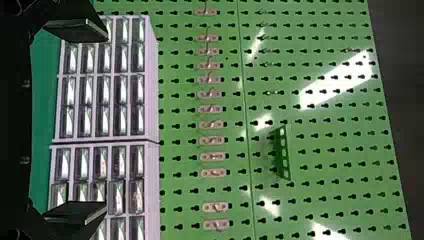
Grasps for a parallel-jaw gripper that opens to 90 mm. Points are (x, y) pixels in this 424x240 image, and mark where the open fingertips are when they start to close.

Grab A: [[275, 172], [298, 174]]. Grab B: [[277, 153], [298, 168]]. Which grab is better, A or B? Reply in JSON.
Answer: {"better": "B", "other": "off_balance"}

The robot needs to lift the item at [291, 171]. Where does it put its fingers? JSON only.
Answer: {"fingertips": [[275, 154], [298, 156]]}

